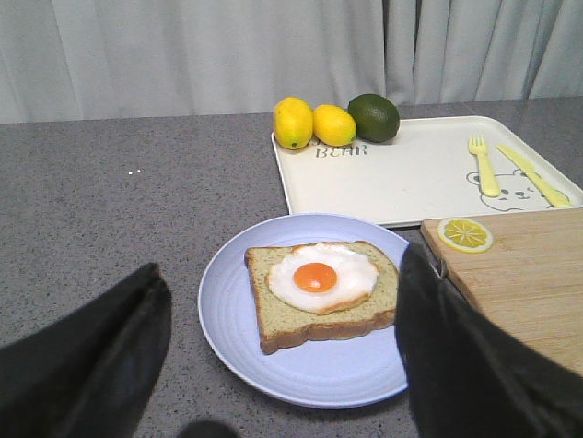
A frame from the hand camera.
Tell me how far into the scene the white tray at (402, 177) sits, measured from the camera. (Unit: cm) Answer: About 62.5 cm
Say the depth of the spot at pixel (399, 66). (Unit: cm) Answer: About 77.8 cm
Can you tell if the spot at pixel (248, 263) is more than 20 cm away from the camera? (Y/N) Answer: Y
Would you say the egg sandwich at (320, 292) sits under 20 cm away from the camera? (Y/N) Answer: N
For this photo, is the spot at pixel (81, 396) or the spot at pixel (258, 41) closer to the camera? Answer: The spot at pixel (81, 396)
